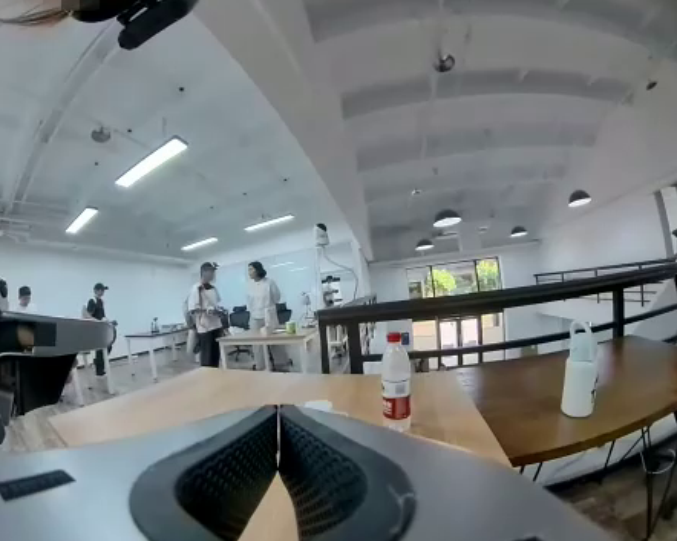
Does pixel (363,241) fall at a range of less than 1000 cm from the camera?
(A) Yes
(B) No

(A)

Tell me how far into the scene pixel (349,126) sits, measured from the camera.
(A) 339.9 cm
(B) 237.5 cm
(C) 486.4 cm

(A)

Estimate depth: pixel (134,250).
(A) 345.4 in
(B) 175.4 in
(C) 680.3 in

(B)

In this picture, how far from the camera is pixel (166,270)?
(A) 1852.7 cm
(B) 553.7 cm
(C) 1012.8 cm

(B)

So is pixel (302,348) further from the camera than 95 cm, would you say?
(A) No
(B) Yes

(B)

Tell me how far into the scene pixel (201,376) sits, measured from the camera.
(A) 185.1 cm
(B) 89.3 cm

(B)

